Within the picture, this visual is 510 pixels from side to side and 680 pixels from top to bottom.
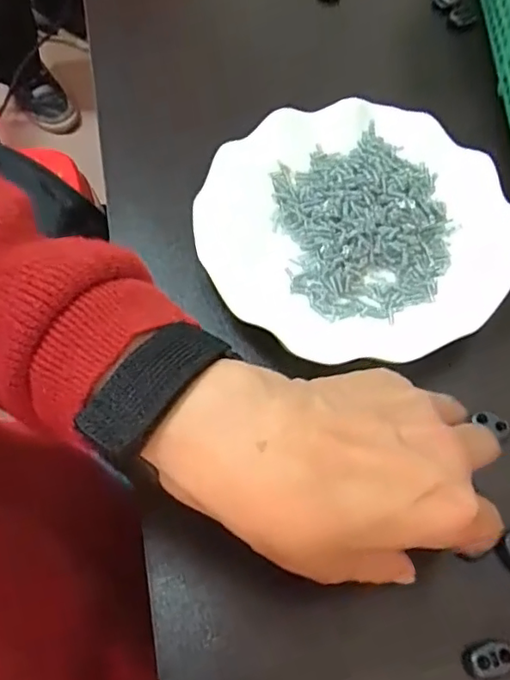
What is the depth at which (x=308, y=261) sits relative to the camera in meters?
0.345

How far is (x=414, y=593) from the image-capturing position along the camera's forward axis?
257 millimetres

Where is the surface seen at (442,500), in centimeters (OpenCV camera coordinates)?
(6.2, 5.3, 18.3)

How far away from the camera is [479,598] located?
0.256 metres

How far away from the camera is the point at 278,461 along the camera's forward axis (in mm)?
176

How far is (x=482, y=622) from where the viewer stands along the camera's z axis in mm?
251

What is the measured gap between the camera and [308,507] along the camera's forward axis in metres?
0.177

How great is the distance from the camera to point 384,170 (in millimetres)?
355

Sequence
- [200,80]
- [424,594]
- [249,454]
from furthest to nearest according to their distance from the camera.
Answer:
[200,80]
[424,594]
[249,454]

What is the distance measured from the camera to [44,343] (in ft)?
0.605

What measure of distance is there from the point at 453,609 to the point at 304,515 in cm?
12.9

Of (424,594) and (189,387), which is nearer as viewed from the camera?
(189,387)

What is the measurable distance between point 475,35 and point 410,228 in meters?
0.227

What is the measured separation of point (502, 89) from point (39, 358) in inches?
14.50

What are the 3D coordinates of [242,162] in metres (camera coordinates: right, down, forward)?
(-0.008, -0.109, 0.365)

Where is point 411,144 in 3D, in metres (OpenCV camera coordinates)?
(0.099, -0.123, 0.374)

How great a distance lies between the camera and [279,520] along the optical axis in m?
0.177

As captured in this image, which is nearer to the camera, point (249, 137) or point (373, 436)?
point (373, 436)

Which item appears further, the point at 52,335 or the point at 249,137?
the point at 249,137

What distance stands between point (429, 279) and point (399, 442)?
0.169 meters

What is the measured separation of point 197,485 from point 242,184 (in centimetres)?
23.0

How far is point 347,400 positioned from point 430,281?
0.164 meters

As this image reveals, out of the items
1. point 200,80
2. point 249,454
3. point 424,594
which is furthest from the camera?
point 200,80
